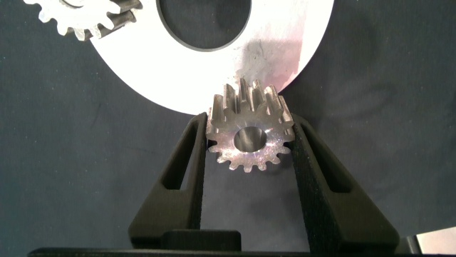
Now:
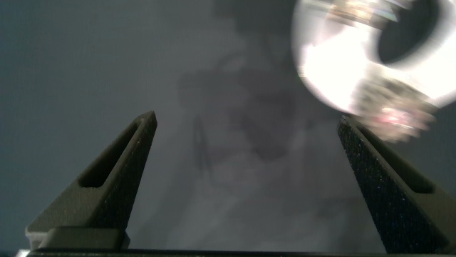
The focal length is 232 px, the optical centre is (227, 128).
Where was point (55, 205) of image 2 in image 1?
on the gripper
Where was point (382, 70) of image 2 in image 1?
[210, 53]
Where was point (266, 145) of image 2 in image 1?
[152, 173]
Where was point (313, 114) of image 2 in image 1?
[174, 127]
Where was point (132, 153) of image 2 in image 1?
on the gripper
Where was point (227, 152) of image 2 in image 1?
[120, 191]
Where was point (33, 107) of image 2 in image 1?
out of view
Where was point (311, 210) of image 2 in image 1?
[247, 219]
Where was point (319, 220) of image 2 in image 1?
[263, 225]
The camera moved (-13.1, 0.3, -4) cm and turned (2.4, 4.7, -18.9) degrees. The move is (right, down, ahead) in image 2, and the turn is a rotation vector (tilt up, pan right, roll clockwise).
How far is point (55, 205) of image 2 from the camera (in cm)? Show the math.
In image 1: it moves with the camera, so can't triangulate
Estimated depth ≈ 6.9 cm
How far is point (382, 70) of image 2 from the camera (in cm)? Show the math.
In image 1: (210, 53)
Lens distortion: small
Corrected for the turn = (210, 53) rotated by (-2.4, -4.7, 18.9) degrees = (215, 59)
Shift in x = 215 - 382 = -167 px
Pixels from centre = 215 - 227 = -12 px
Depth = (focal length × move right - pixels from centre × move ahead) / shift = (232 × (-13.1) - (-12) × (-4)) / (-167) = (-3039.2 - 48) / (-167) = -3087.2 / (-167) = 18.5 cm
